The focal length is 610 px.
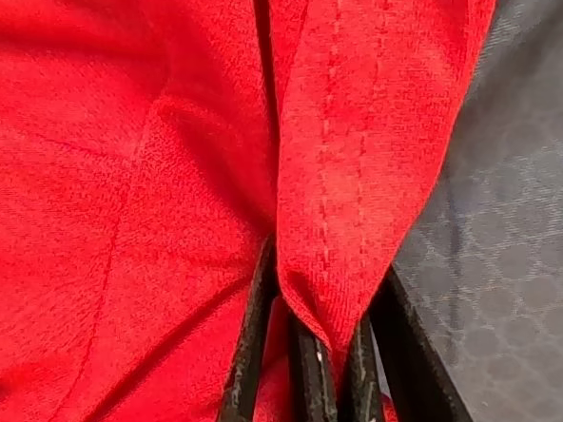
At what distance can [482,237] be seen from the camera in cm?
12.9

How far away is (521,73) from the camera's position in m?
0.119

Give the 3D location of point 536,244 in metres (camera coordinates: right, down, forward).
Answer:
(0.053, 0.007, 0.128)

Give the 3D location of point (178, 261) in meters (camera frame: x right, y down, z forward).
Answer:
(-0.020, 0.010, 0.118)

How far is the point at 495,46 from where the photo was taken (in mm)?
117

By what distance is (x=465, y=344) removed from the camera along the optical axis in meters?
0.135

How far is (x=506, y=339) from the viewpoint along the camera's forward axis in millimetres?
133

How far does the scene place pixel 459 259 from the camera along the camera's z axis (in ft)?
0.431

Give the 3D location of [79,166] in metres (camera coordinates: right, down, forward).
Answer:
(-0.038, -0.008, 0.116)

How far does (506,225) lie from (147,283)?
0.244 feet

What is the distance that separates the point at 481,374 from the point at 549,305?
0.021m

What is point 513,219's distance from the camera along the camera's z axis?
12.8cm

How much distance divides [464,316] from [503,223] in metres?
0.022

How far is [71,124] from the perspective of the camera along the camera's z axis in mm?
116

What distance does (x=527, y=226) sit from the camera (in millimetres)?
128
